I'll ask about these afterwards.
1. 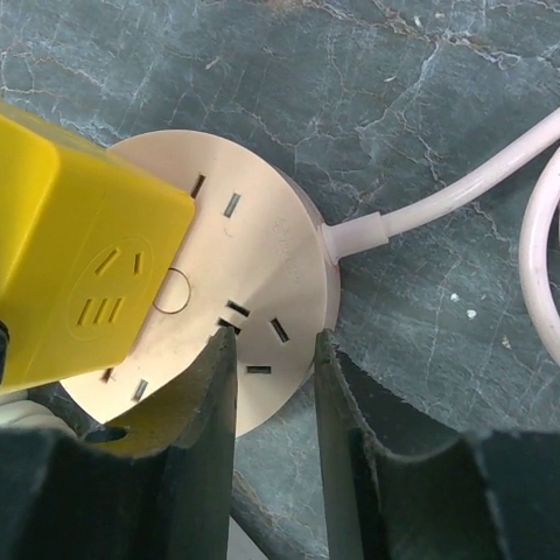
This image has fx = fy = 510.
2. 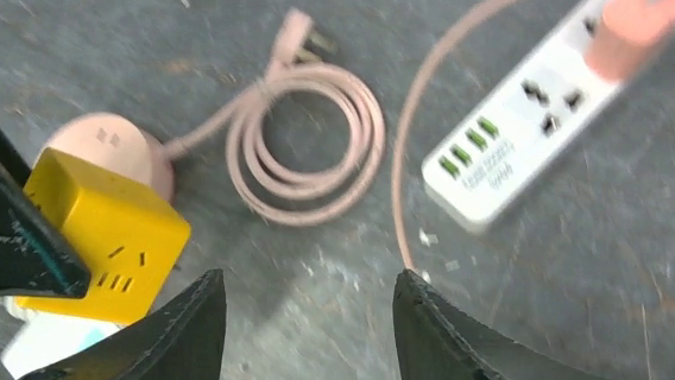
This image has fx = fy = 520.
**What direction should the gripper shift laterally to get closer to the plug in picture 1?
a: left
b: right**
a: left

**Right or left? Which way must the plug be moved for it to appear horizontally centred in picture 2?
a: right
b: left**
b: left

